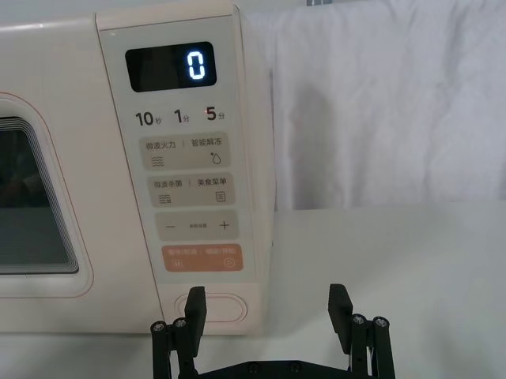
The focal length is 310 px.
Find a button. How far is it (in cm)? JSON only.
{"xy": [201, 225], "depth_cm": 21.7}
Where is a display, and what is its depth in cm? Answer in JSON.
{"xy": [175, 66], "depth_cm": 18.0}
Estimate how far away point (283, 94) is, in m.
0.51
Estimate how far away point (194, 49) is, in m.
0.18
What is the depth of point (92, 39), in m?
0.18
